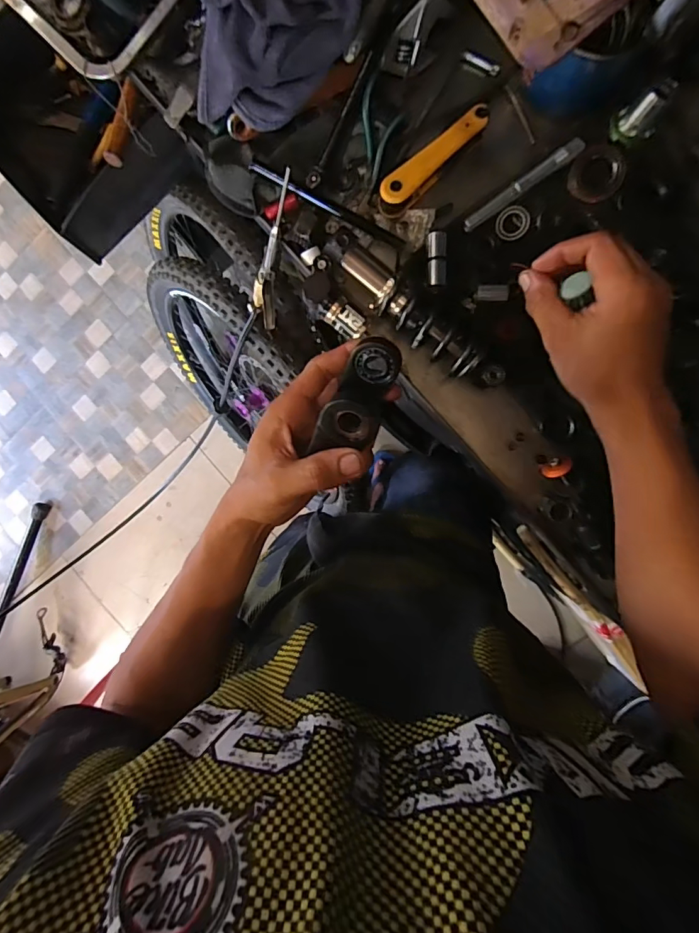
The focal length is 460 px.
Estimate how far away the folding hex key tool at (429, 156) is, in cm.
48.5
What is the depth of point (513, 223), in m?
0.491
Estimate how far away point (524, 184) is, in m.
0.479
